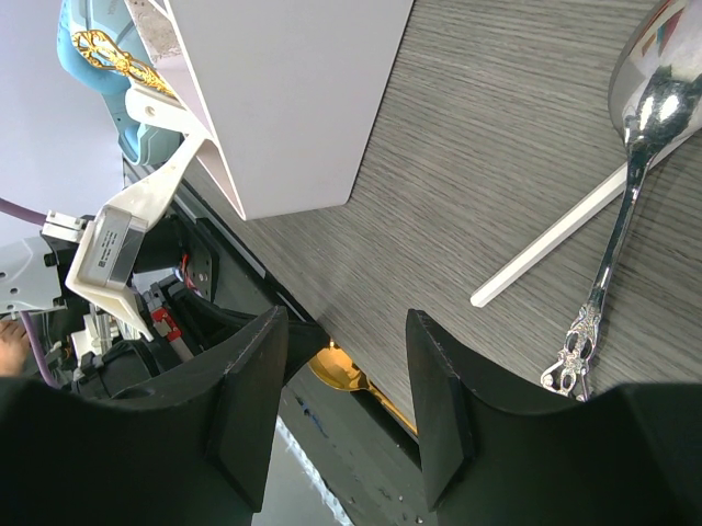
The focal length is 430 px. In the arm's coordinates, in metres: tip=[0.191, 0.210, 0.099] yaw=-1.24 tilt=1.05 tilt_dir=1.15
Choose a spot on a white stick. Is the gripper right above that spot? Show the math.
White stick: at (548, 247)
Spot straight below the gripper: (487, 276)
Offset right in the picture ≈ 0.029 m
Offset up in the picture ≈ 0.019 m
Picture right, in the arm's axes = (cos(yaw), sin(yaw)) = (cos(-1.24), sin(-1.24)) = (0.325, -0.946)
Picture up, in the arm's axes = (-sin(yaw), cos(yaw)) = (0.946, 0.325)
Move = offset right × picture right + offset up × picture up = 0.029 × (0.325, -0.946) + 0.019 × (0.946, 0.325) = (0.027, -0.021) m
Goal = tip + move = (0.191, 0.210) + (0.027, -0.021) = (0.218, 0.189) m
Length of the move = √(0.027² + (-0.021)²) = 0.034 m
Lined up (within 0.02 m)? 0.034 ≥ 0.02, so no
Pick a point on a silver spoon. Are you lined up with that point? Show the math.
Silver spoon: at (645, 110)
Spot straight below the gripper: (487, 276)
Offset right in the picture ≈ 0.058 m
Offset up in the picture ≈ 0.069 m
Picture right, in the arm's axes = (cos(yaw), sin(yaw)) = (cos(-1.24), sin(-1.24)) = (0.325, -0.946)
Picture up, in the arm's axes = (-sin(yaw), cos(yaw)) = (0.946, 0.325)
Move = offset right × picture right + offset up × picture up = 0.058 × (0.325, -0.946) + 0.069 × (0.946, 0.325) = (0.084, -0.032) m
Goal = tip + move = (0.191, 0.210) + (0.084, -0.032) = (0.275, 0.178) m
Length of the move = √(0.084² + (-0.032)²) = 0.090 m
Lined up (within 0.02 m)? 0.090 ≥ 0.02, so no
